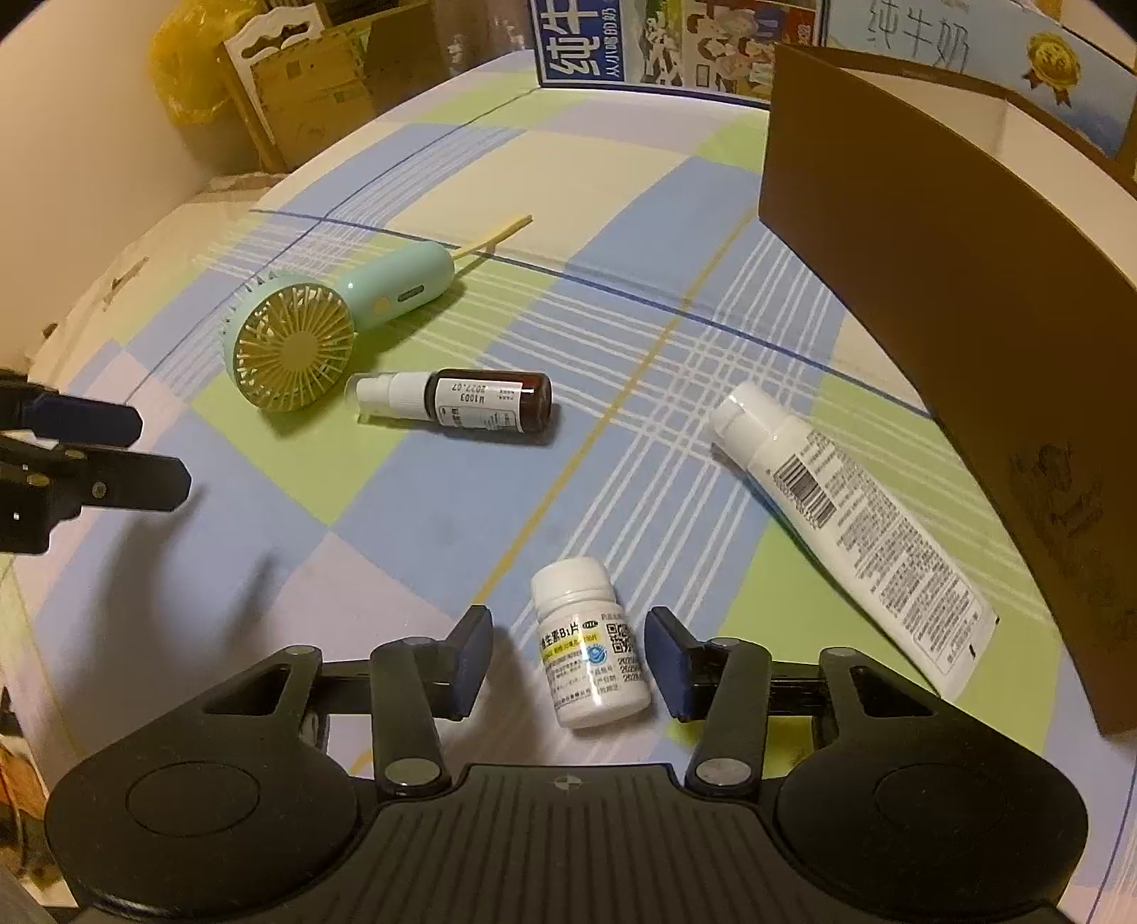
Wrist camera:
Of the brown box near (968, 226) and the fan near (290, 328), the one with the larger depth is the fan.
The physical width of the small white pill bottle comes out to 1.0 inches.
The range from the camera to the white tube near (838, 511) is 6.6 inches.
